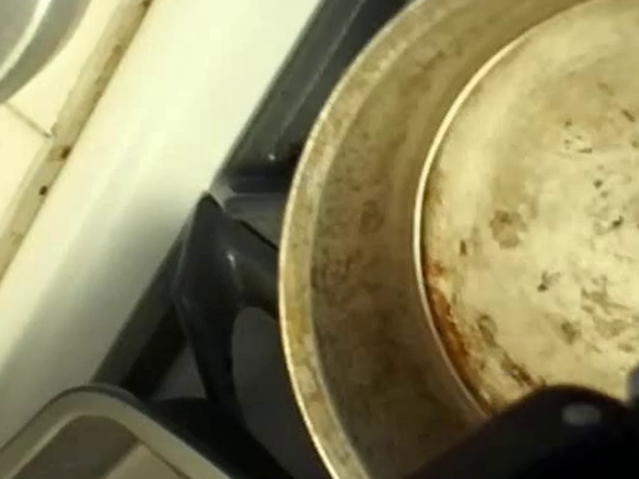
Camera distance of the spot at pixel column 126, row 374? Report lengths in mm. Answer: 400 mm
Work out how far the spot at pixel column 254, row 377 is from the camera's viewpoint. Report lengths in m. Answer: 0.374 m
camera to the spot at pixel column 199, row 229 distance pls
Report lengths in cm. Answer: 35.4 cm
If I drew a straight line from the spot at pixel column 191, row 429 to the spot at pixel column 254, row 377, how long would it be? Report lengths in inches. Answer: 2.9 in
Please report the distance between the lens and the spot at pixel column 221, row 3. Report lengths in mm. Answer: 339 mm
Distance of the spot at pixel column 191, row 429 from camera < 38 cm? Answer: yes
